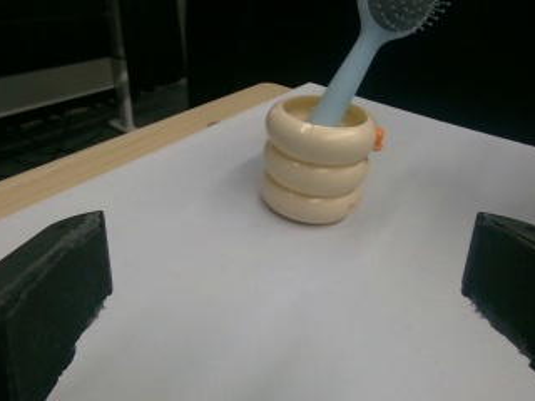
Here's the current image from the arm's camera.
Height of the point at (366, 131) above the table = 9.7 cm
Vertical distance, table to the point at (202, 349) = 0.0 cm
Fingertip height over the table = 15.0 cm
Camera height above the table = 22.1 cm
